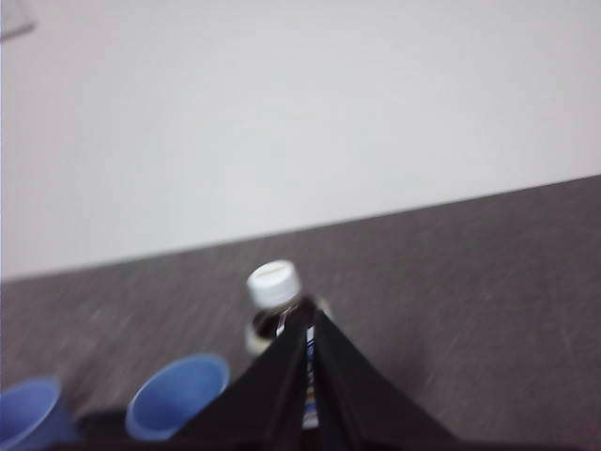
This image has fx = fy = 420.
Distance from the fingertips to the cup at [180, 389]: 30.9 cm.
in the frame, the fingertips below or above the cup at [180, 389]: Above.
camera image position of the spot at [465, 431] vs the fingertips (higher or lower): Lower.
